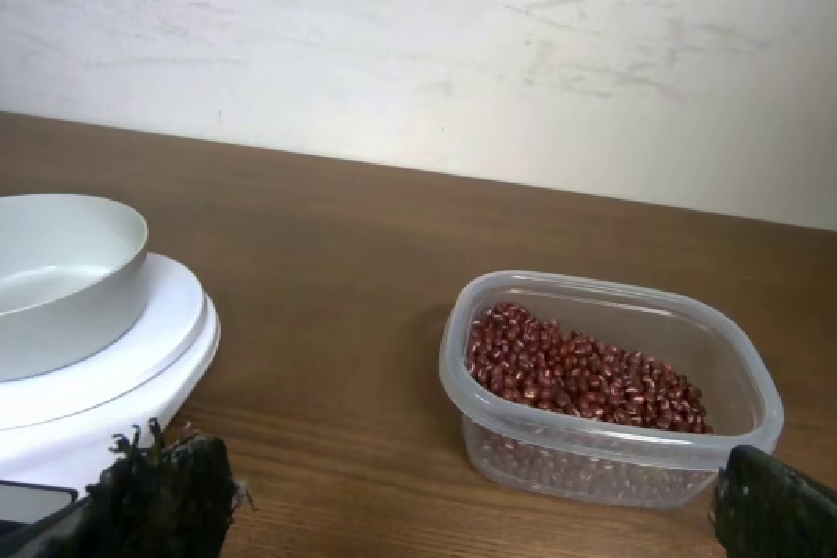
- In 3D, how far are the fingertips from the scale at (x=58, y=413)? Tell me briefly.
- 24.5 centimeters in a straight line.
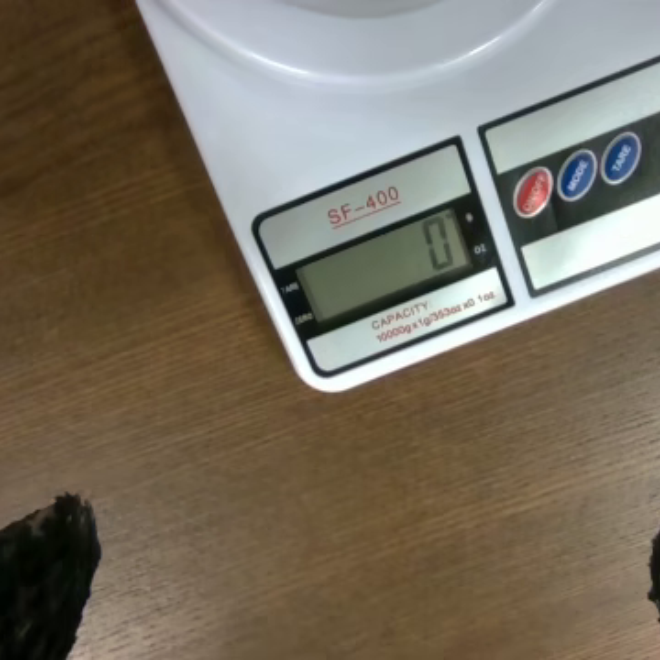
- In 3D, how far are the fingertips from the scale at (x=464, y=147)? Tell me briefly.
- 12.4 centimeters in a straight line.
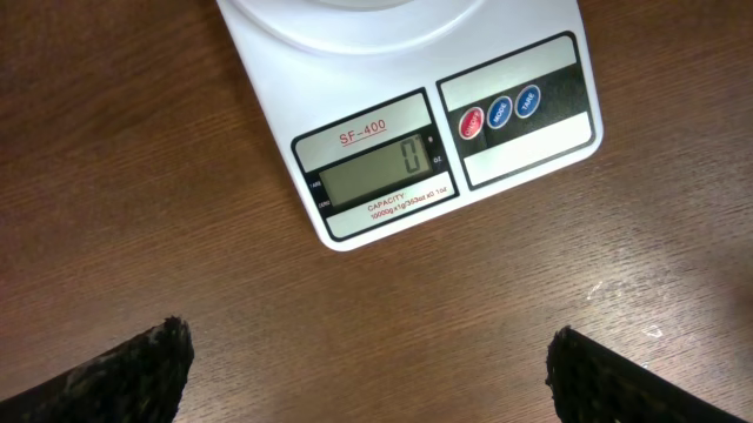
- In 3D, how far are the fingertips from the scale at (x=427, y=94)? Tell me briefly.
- 12.4 centimeters in a straight line.
